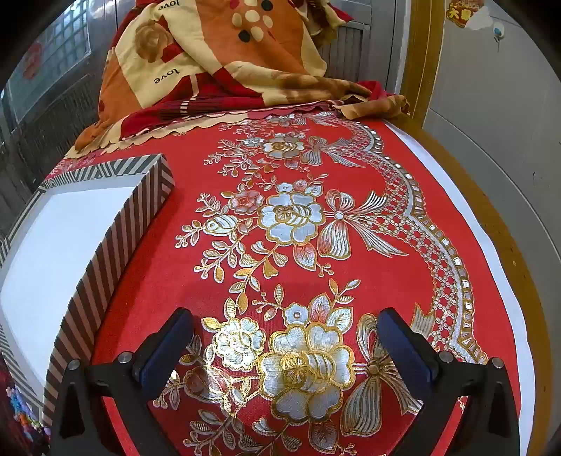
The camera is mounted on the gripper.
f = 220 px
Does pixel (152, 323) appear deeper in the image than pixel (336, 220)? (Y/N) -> N
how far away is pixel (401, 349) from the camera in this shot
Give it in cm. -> 7.7 cm
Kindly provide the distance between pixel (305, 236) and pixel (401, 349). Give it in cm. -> 9.6 cm
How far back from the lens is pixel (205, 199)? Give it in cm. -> 17.3 cm
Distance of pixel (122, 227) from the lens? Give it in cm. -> 12.1 cm
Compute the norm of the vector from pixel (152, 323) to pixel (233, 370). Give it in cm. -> 5.9 cm
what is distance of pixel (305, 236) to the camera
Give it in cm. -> 14.8 cm
